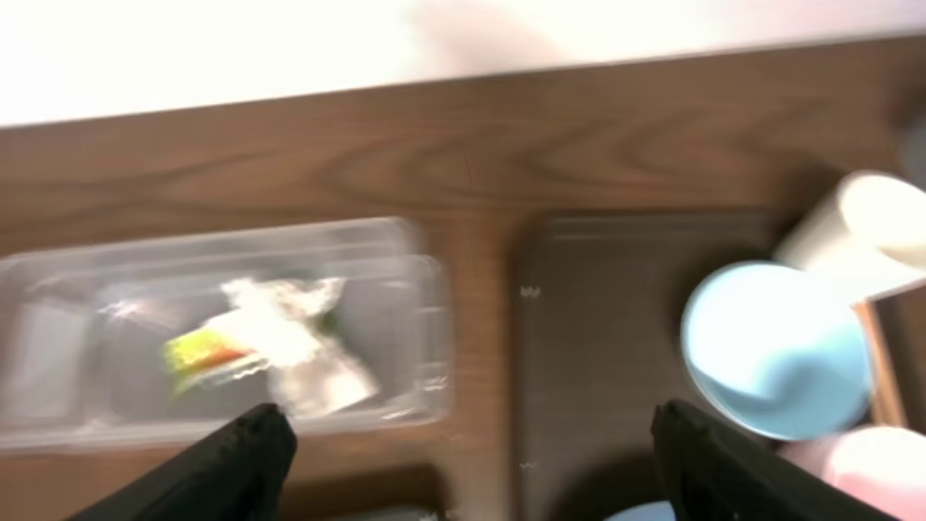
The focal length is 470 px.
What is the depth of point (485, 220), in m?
0.432
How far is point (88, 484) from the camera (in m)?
0.387
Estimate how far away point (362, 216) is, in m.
0.446
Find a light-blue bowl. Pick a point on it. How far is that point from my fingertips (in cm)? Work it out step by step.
Where the fingertips would meet: pixel (461, 427), depth ≈ 9.5 cm
Light-blue bowl: pixel (773, 333), depth ≈ 35.0 cm
Ahead = object depth − fingertip depth = 35.0 − 9.5 = 25.5 cm
Right of the fingertips ≈ 23.2 cm
Down from the fingertips ≈ 2.1 cm
Total distance = √(ahead² + right² + down²) = √(25.5² + 23.2² + 2.1²) = 34.5 cm
